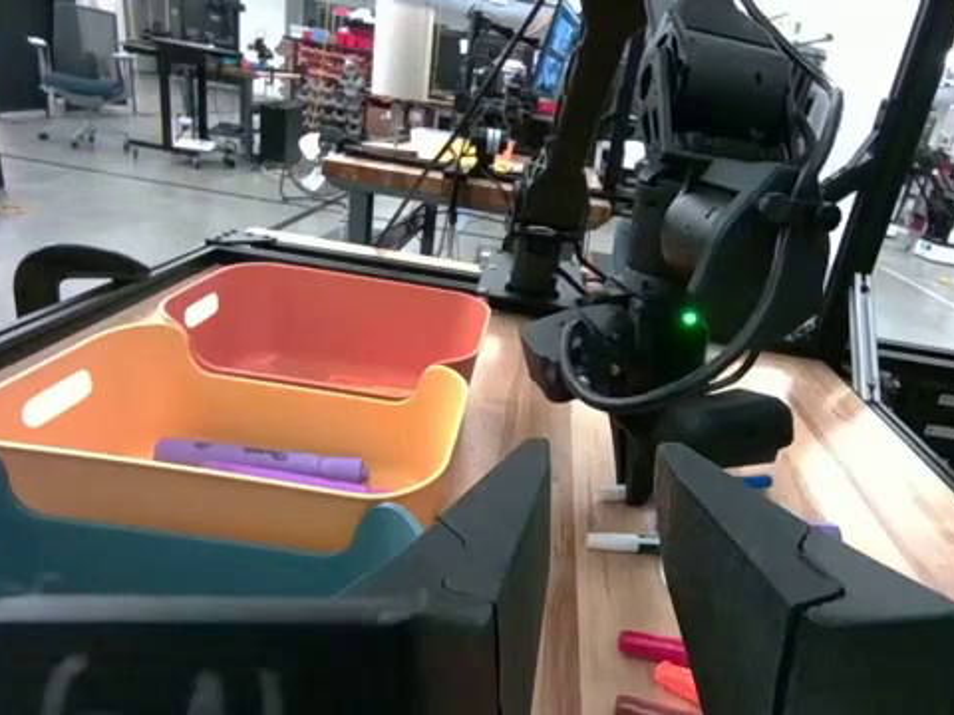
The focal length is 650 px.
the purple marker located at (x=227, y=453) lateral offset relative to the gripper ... left 19.7 centimeters
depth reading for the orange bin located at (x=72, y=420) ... 34.0 centimeters
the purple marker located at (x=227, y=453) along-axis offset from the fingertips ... 22.3 centimeters
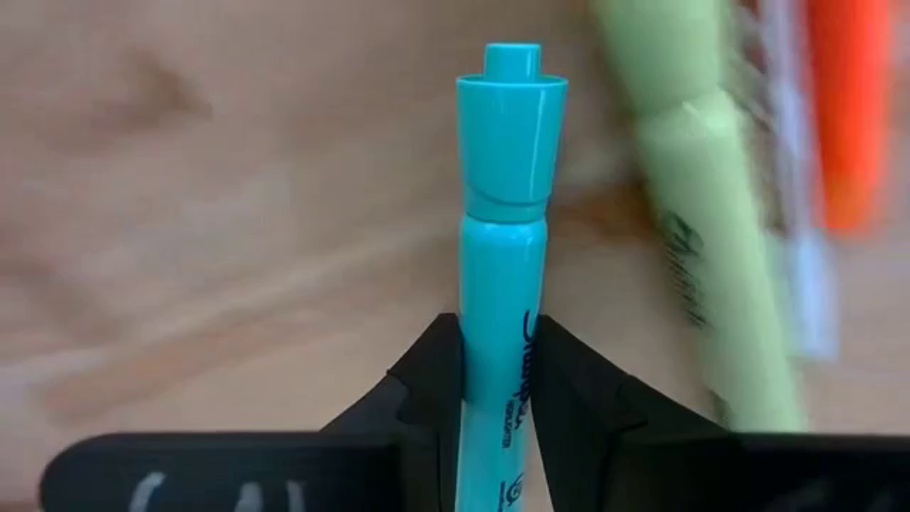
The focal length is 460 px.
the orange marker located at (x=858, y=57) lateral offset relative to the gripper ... right 6.2 centimeters
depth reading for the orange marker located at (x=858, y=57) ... 8.2 centimeters
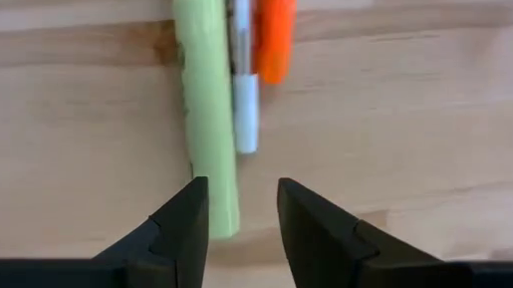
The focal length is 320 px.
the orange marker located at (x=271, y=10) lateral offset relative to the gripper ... right 0.9 centimeters
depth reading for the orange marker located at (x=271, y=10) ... 11.9 centimeters
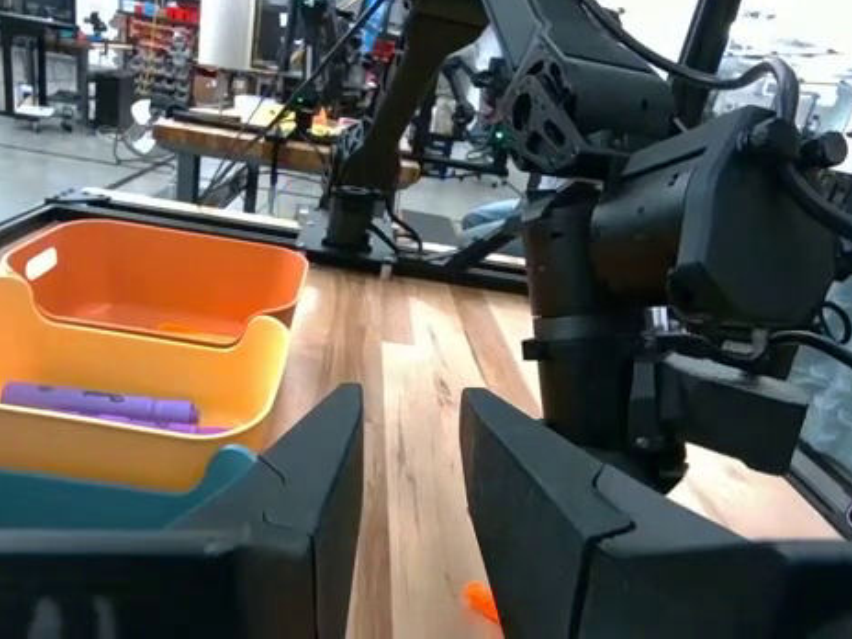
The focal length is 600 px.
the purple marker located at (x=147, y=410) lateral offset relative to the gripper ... left 15.3 centimeters
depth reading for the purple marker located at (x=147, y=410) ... 37.7 centimeters
